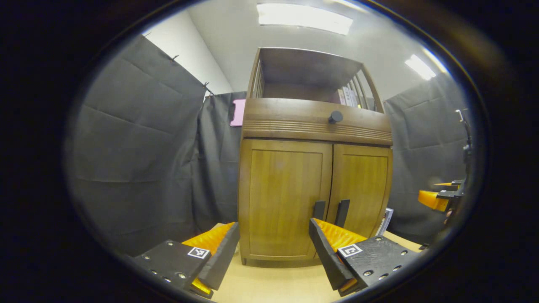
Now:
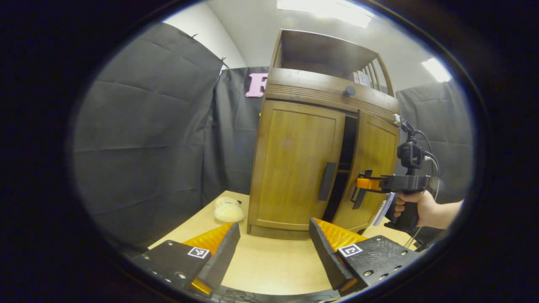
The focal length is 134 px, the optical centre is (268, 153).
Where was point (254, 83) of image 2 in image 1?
[238, 110]
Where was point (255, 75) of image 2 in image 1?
[239, 102]
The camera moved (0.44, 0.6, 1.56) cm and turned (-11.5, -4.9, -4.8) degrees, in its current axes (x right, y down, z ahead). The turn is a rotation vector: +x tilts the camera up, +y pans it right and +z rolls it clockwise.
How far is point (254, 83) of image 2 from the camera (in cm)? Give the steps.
Match in image 1: (238, 110)
Lens distortion: too large to triangulate
Depth by eye: about 106.7 cm
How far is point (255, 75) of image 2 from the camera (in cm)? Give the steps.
Match in image 1: (239, 102)
Lens distortion: too large to triangulate
Depth by eye: about 105.7 cm
